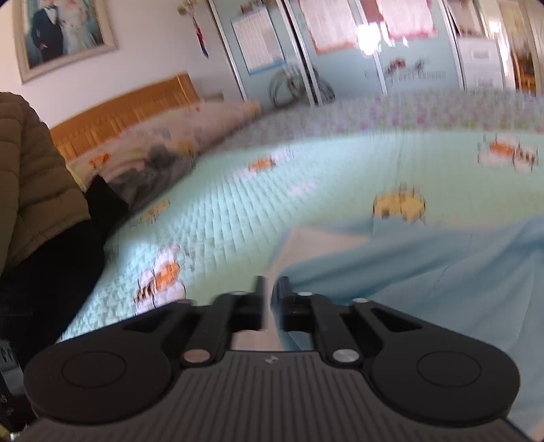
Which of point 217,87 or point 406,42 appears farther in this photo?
point 217,87

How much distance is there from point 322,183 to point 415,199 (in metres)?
0.168

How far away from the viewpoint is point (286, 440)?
0.035 m

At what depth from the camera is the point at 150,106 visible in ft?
4.663

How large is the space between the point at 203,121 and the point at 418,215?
116.2 centimetres

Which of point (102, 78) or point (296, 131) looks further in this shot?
point (102, 78)

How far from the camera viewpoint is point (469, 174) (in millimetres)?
309

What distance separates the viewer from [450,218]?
253 mm

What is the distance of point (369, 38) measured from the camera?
1561 mm

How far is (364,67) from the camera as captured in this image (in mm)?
1743

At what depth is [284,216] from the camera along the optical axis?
0.374 metres

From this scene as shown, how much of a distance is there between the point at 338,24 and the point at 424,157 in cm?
195.0

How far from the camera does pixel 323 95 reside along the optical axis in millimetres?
2066

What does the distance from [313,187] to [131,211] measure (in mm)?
540

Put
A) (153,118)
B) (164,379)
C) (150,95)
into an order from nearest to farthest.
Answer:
(164,379), (153,118), (150,95)

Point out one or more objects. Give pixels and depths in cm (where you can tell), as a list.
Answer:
- pale cream panel (316, 243)
- light blue garment (425, 258)
- wooden headboard (126, 109): 128.0 cm

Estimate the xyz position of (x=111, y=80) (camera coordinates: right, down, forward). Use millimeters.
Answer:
(-1107, -974, 1273)

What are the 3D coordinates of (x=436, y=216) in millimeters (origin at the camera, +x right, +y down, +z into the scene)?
(198, -8, 265)
